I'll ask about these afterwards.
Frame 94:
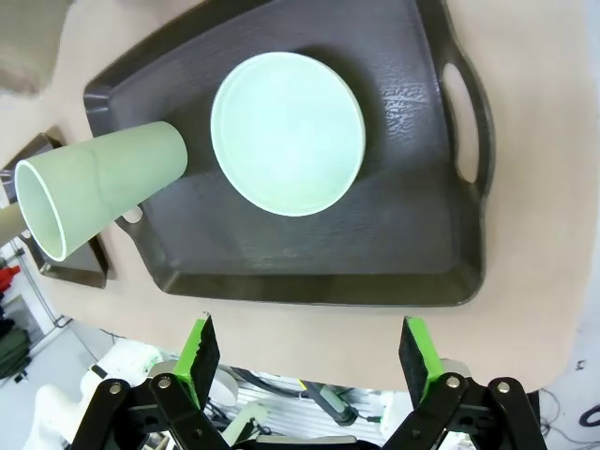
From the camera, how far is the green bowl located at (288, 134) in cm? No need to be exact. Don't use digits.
twenty-six centimetres
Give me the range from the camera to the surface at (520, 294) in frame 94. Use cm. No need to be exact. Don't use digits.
twenty-six centimetres
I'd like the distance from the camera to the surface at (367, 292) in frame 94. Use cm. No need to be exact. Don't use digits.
thirty centimetres
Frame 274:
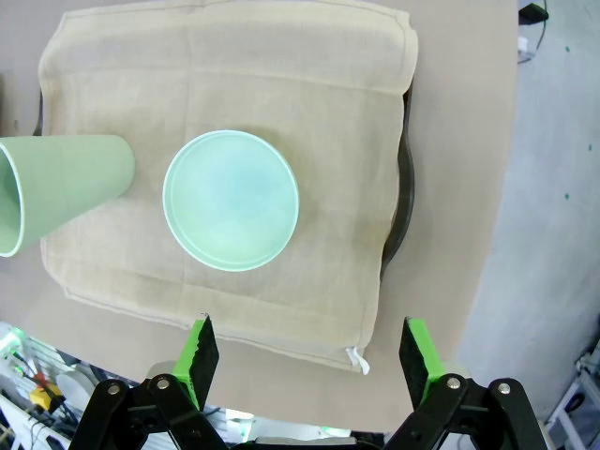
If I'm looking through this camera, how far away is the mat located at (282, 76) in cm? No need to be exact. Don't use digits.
twenty-seven centimetres
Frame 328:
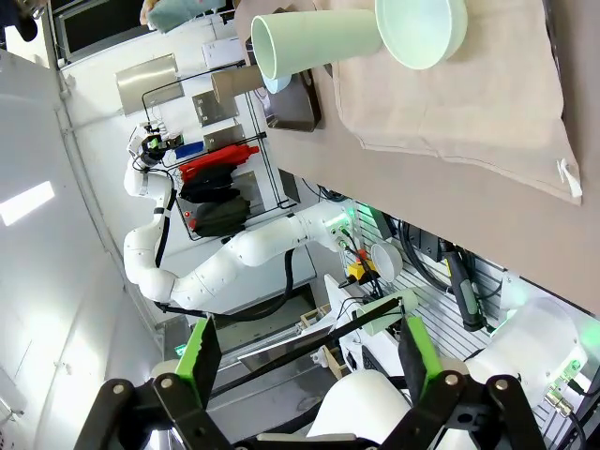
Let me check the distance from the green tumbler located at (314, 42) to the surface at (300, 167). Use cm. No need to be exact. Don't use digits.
sixty-two centimetres
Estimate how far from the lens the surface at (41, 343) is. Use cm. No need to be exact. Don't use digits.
one hundred eighty-seven centimetres
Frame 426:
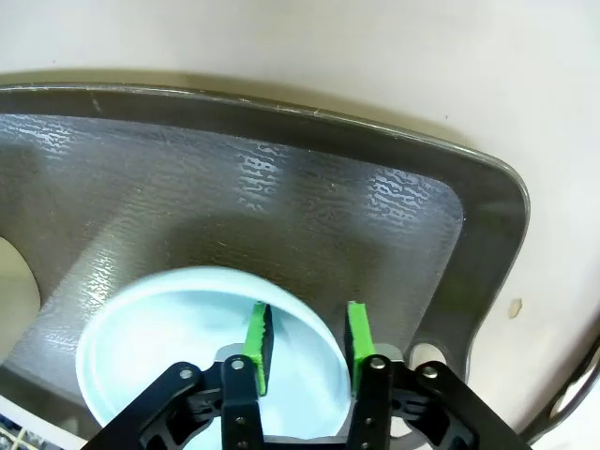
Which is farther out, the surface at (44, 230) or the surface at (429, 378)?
the surface at (44, 230)
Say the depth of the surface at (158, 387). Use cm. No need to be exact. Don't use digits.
nine centimetres
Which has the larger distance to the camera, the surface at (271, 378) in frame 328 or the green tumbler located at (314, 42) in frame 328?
the surface at (271, 378) in frame 328
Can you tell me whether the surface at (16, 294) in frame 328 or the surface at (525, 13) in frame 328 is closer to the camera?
the surface at (525, 13) in frame 328
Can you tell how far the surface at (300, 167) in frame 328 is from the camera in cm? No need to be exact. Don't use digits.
ninety-eight centimetres
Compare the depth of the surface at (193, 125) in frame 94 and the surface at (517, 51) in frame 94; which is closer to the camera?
the surface at (517, 51) in frame 94
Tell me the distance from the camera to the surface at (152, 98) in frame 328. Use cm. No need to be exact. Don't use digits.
three hundred seventy-eight centimetres
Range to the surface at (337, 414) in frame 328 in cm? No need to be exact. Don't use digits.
forty-one centimetres
